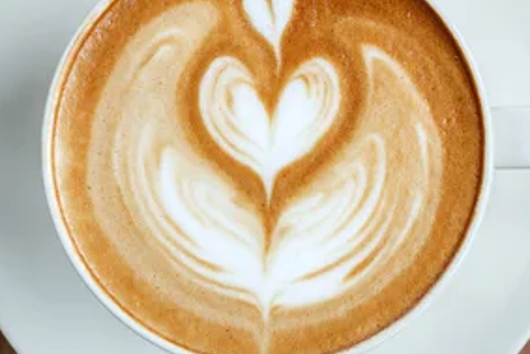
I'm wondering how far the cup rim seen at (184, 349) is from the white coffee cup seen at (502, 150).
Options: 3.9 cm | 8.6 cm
8.6 cm

